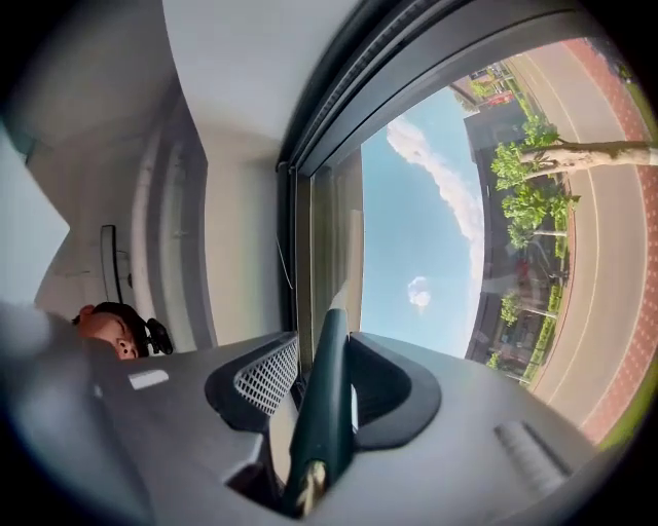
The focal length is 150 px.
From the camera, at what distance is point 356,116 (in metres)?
0.210

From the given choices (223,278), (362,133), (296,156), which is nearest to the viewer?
(362,133)

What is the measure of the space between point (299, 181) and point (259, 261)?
0.989 ft

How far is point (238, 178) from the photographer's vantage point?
46.6cm

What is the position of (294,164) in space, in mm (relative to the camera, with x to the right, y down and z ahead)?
(-97, -277, 410)

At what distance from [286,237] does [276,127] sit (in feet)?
0.967

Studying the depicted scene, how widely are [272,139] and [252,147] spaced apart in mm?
78

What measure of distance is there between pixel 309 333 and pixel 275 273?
0.811 ft

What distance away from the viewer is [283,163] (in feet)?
1.422

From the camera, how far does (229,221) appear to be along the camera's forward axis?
47.1 cm

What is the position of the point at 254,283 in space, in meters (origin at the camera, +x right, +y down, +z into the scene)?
(-0.259, 0.083, 0.520)

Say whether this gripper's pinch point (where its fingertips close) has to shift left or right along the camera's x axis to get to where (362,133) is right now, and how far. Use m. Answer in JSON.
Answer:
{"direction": "right", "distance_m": 0.075}

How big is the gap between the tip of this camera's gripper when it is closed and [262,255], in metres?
0.481

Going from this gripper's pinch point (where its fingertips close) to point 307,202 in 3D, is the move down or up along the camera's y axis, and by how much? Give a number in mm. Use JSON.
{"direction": "up", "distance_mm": 236}

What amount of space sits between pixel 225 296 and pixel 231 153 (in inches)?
18.62

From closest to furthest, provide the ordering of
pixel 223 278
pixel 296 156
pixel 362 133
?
1. pixel 362 133
2. pixel 296 156
3. pixel 223 278

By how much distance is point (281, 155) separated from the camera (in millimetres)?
420

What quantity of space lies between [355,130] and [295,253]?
0.334m

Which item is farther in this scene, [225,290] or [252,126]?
[225,290]

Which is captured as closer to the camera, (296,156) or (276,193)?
(296,156)

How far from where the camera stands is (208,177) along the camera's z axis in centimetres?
42.1

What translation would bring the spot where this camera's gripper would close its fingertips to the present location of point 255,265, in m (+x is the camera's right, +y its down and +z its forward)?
(-0.247, -0.032, 0.413)

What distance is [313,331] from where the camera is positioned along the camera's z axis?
527 millimetres

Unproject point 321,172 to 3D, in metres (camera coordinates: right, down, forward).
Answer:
(-0.020, -0.271, 0.445)

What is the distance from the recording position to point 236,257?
0.490 m

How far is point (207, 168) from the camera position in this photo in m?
0.414
